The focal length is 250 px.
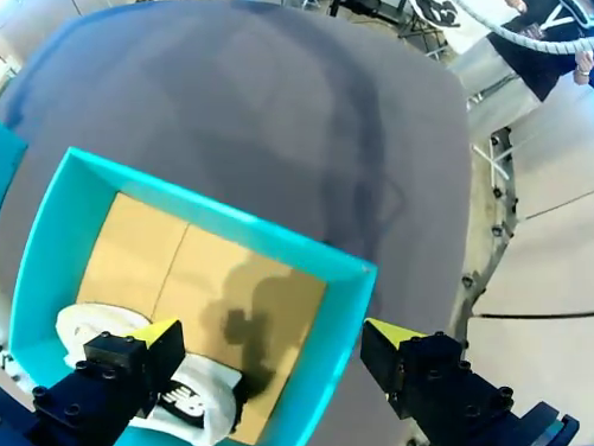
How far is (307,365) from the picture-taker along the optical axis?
257 mm

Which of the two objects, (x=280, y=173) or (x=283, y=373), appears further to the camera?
(x=280, y=173)

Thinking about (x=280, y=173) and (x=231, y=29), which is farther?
(x=231, y=29)

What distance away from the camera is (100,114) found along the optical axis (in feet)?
1.207

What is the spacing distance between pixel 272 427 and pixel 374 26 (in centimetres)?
267.2

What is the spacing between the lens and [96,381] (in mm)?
44

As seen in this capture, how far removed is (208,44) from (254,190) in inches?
15.46

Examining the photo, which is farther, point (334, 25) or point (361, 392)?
point (334, 25)

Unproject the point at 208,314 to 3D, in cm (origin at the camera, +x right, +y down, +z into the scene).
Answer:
(-11.9, 12.5, 30.8)

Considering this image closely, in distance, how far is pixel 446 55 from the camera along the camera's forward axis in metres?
1.710

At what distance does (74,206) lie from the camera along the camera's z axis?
235 millimetres

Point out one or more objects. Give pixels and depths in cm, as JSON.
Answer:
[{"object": "shoebox", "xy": [153, 252], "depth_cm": 31.9}]

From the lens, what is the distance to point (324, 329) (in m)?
0.266

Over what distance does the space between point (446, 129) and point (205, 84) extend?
50.8 cm

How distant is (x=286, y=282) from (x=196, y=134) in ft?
0.915

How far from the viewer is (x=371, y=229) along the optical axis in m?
0.371

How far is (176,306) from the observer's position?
0.999 feet

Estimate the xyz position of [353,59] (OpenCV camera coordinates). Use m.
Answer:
(0.136, -0.366, 0.470)
